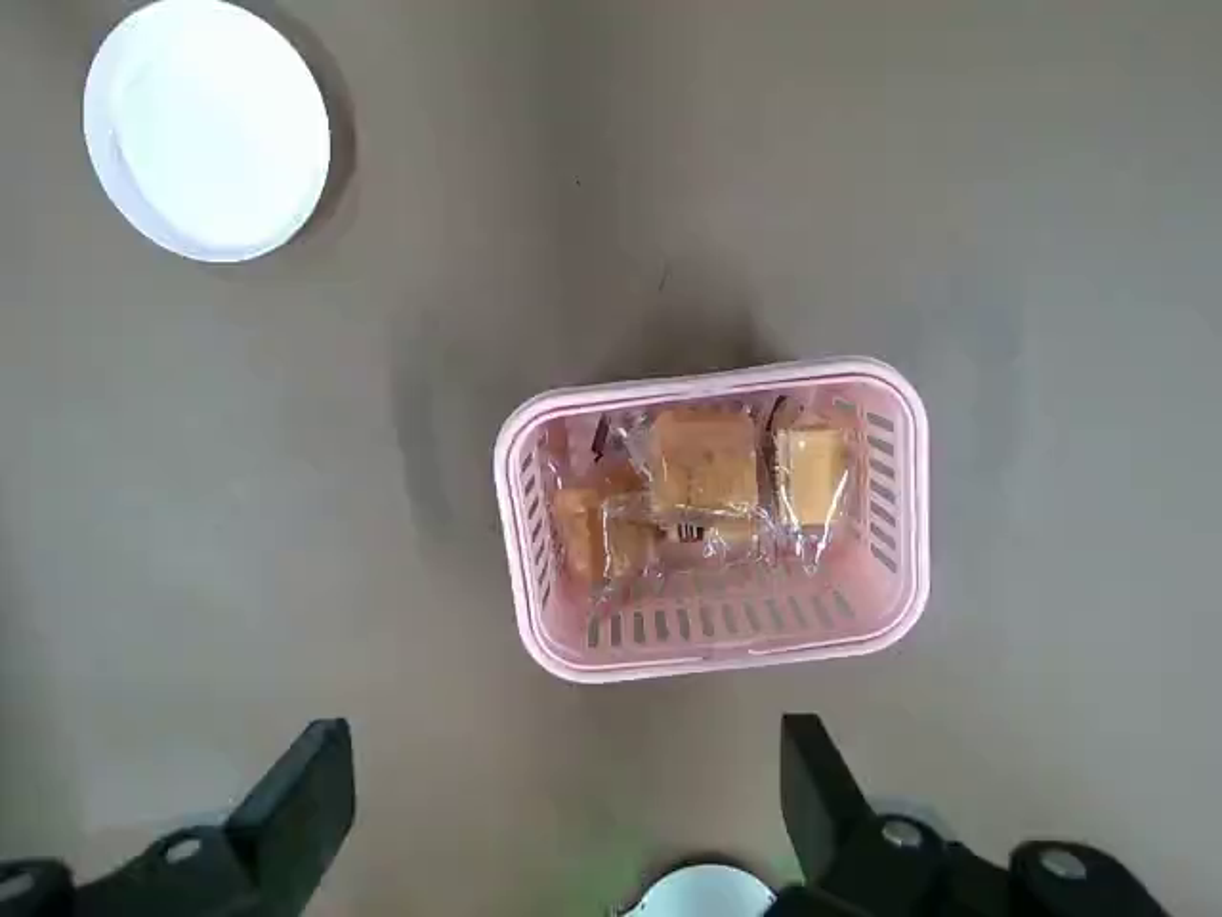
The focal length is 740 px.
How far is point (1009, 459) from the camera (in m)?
0.61
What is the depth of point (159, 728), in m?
0.69
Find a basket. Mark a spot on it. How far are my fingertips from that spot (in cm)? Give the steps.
Where the fingertips would meet: pixel (572, 721), depth ≈ 15.6 cm
Basket: pixel (571, 629), depth ≈ 53.8 cm
Ahead = object depth − fingertip depth = 53.8 − 15.6 = 38.2 cm
Right of the fingertips ≈ -2.2 cm
Down from the fingertips ≈ 6.7 cm
Total distance = √(ahead² + right² + down²) = √(38.2² + (-2.2)² + 6.7²) = 38.8 cm
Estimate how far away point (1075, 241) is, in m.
0.57
